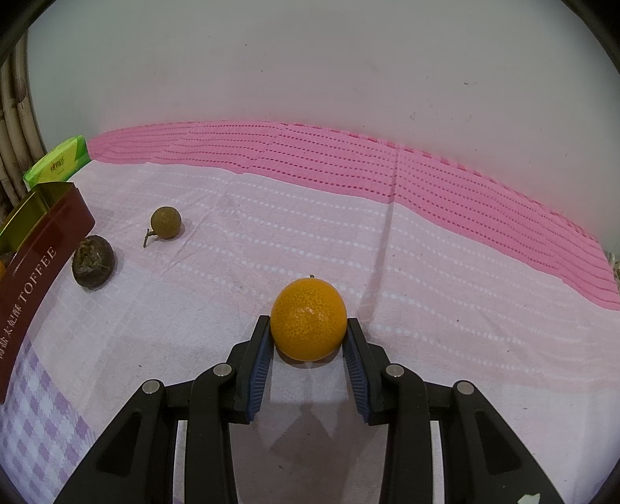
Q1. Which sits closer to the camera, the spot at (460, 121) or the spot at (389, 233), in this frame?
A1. spot at (389, 233)

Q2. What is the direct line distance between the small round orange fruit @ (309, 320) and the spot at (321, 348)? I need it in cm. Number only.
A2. 1.4

